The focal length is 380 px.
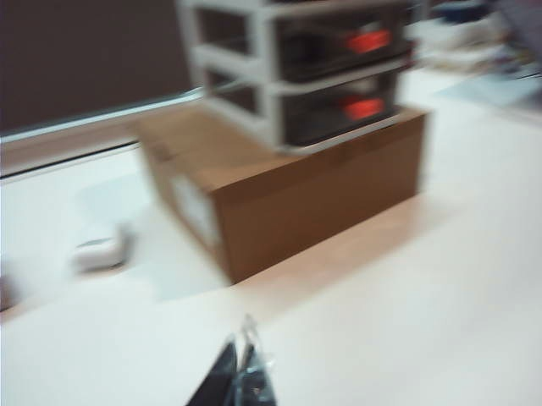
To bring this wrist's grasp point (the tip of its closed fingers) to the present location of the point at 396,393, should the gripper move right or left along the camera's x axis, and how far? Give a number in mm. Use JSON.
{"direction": "right", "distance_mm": 79}

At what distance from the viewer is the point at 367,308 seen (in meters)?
0.283

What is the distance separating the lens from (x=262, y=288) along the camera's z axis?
12.10 inches

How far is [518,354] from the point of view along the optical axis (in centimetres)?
24.3

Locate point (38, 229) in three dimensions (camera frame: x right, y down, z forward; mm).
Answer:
(-248, 26, 400)

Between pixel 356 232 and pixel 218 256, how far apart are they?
0.440ft

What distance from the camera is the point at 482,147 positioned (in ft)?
1.622

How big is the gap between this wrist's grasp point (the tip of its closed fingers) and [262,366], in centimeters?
16.8

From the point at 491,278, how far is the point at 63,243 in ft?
1.255

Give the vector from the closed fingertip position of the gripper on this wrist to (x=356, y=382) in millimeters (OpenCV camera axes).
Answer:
(57, 71, 140)

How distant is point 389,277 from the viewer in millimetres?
309

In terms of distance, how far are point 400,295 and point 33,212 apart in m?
0.393

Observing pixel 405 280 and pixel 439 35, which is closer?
pixel 405 280

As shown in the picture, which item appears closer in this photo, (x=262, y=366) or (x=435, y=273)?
(x=262, y=366)

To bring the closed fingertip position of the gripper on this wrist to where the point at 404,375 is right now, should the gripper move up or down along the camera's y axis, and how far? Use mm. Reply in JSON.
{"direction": "down", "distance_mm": 67}

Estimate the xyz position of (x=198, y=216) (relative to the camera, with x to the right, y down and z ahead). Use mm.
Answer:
(-64, 10, 308)

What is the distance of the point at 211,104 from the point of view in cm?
37.8

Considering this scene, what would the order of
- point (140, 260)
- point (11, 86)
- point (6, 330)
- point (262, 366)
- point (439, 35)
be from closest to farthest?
point (262, 366), point (6, 330), point (140, 260), point (11, 86), point (439, 35)

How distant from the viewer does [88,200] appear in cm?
44.5

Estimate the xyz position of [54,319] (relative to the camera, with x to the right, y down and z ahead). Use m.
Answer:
(-0.170, 0.088, 0.294)

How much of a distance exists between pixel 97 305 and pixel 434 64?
814 mm

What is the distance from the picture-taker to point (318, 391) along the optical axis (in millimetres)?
232

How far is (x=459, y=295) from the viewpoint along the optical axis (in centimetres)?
28.8

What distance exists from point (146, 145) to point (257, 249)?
0.149 metres

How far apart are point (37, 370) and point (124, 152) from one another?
0.351 m

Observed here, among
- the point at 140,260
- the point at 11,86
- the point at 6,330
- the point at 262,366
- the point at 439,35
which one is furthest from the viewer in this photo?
the point at 439,35
